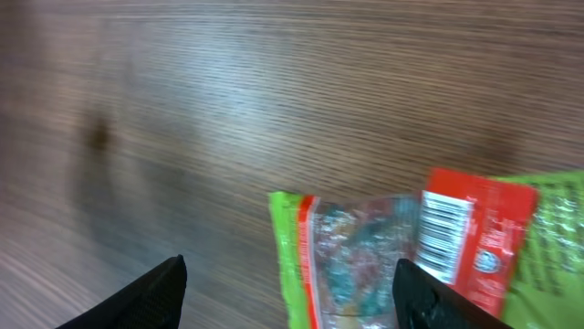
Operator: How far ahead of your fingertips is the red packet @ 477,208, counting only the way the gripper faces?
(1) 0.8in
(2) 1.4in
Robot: 1
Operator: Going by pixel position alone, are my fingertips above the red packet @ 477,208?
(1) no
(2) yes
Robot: 1
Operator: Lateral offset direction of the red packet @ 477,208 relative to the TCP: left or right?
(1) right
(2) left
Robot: 1
